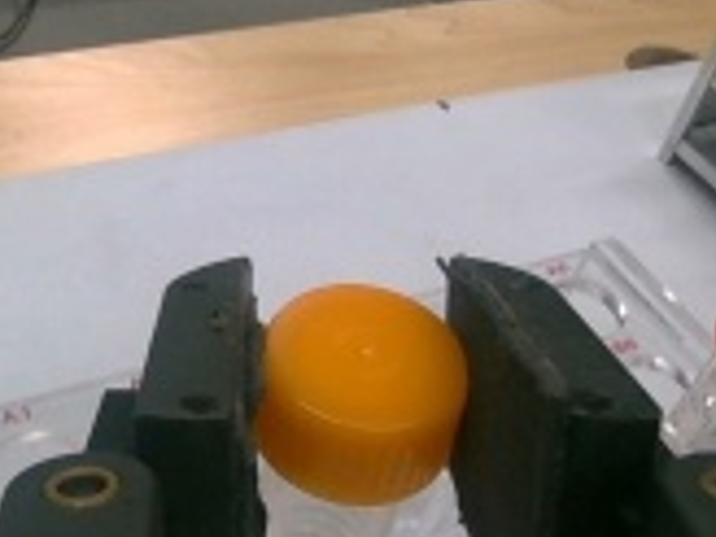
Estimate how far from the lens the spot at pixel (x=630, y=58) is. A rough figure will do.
roughly 48 cm

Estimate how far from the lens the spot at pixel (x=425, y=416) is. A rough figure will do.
roughly 10 cm

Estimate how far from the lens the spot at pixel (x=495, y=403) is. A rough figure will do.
roughly 9 cm

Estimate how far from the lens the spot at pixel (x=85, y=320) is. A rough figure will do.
roughly 27 cm

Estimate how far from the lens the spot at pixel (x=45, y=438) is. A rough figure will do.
roughly 16 cm

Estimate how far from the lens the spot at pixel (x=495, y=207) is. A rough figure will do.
roughly 35 cm

